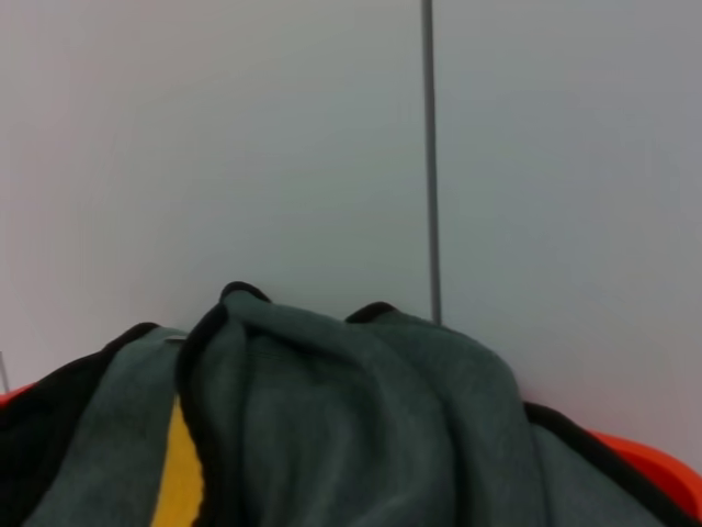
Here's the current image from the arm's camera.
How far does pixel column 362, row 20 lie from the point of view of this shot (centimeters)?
28.8 cm
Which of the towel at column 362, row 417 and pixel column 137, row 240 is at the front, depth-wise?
The towel at column 362, row 417
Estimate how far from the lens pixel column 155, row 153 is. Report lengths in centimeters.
34.5 cm
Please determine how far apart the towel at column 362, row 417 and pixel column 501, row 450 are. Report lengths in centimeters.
5.3 cm
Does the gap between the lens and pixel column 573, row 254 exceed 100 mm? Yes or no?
Yes
